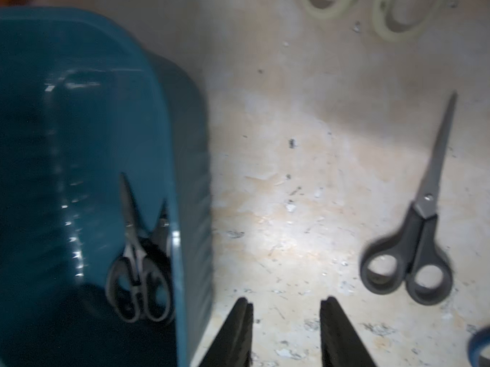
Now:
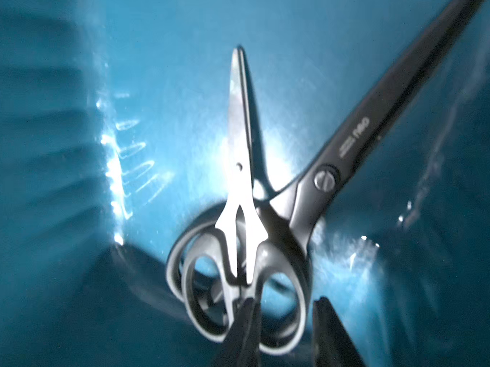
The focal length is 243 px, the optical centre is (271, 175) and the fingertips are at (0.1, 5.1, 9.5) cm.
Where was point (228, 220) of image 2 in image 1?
[128, 251]
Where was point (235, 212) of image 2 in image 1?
[131, 247]
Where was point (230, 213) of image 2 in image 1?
[128, 248]
